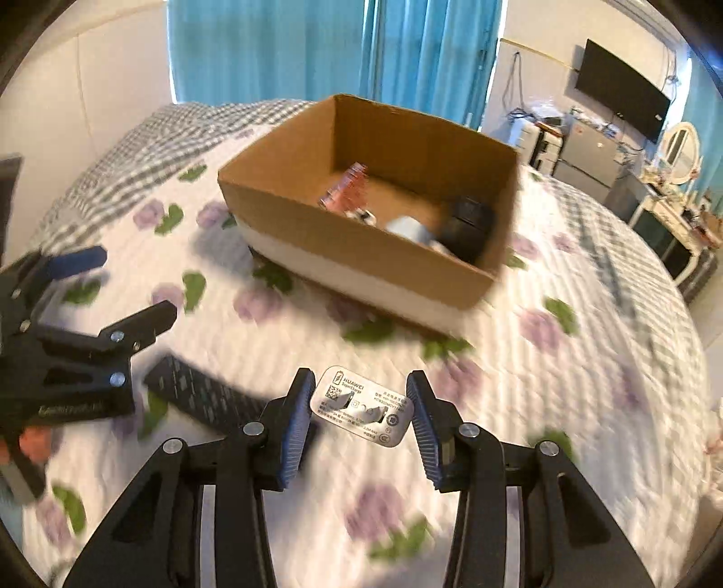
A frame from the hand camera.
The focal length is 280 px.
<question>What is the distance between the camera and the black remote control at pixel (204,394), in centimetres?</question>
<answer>18.6 centimetres</answer>
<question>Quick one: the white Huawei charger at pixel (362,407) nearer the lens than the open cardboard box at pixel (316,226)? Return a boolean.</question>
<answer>True</answer>
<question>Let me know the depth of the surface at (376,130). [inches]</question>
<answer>11.1 inches</answer>
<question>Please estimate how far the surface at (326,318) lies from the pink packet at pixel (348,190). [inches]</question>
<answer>4.7 inches</answer>
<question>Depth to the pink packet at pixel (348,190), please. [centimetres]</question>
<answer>24.3 centimetres</answer>
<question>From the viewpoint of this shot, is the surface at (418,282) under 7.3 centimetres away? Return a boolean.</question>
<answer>False</answer>
